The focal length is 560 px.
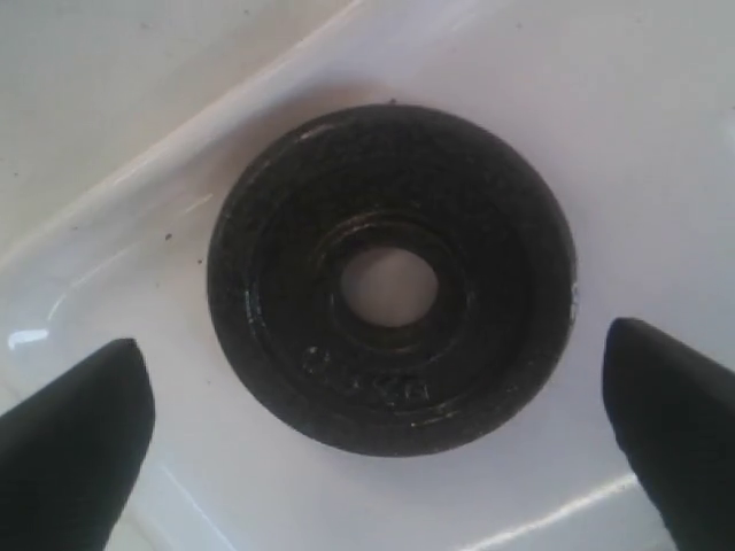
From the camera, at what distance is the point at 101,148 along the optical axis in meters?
0.151

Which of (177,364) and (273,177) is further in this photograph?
(177,364)

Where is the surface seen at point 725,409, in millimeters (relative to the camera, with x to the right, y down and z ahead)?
(47, 21, 75)

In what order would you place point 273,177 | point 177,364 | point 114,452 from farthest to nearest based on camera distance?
point 177,364
point 273,177
point 114,452

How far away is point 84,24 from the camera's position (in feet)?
0.479

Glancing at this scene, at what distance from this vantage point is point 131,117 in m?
0.150

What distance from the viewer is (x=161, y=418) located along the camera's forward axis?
0.542ft

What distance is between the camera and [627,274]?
0.498 feet

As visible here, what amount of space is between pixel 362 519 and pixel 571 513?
61 mm

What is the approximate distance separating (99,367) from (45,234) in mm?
78

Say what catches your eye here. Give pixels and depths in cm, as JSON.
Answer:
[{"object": "black plate", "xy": [288, 288], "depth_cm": 14.1}]

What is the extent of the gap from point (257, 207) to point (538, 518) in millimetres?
122

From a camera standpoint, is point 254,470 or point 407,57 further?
point 254,470

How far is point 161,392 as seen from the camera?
164 mm

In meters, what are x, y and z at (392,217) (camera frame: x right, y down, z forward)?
(0.006, -0.009, 0.138)

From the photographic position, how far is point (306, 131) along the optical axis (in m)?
0.132

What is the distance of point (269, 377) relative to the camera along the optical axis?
145 millimetres

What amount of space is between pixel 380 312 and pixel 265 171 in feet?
0.155
